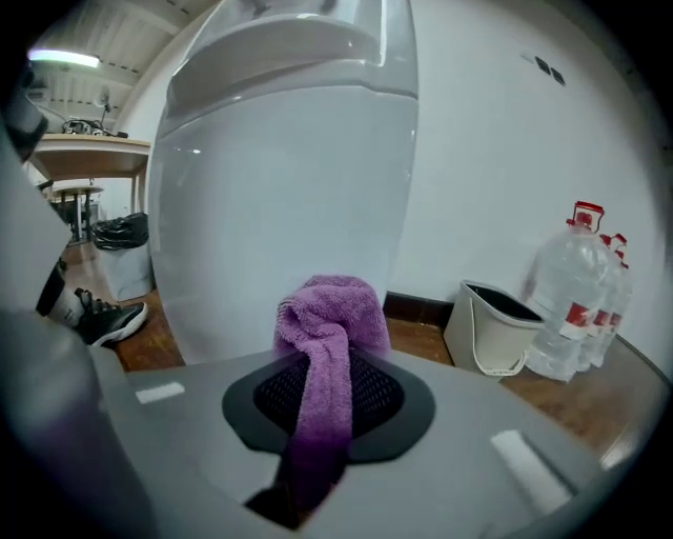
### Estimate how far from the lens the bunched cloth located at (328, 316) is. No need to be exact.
about 95 mm

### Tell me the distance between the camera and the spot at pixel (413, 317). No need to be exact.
about 473 mm

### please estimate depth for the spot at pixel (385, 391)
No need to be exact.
about 61 mm

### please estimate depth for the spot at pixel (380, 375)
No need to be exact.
about 66 mm

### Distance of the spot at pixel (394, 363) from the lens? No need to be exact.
about 71 mm

